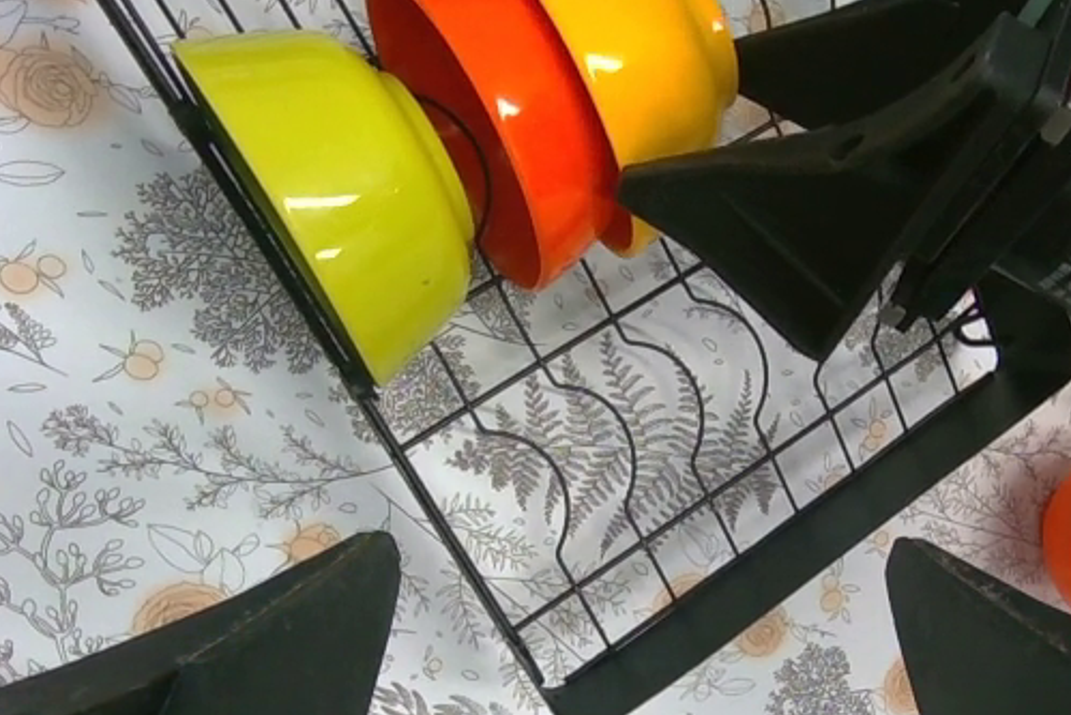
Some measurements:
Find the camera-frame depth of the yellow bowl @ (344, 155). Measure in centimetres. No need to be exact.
22
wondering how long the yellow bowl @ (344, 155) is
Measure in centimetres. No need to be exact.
9
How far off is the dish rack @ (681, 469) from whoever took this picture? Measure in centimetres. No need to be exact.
40
